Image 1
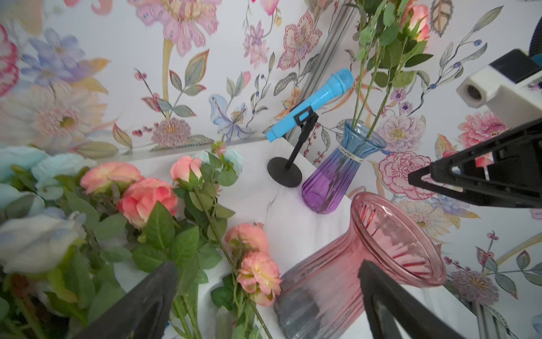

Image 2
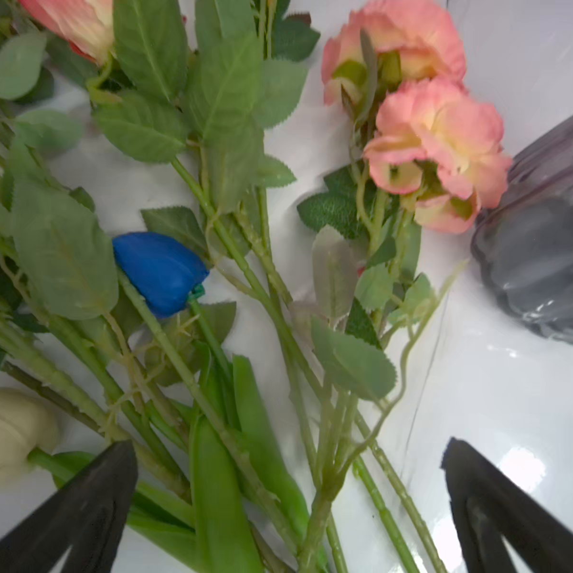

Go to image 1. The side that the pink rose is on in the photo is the left.
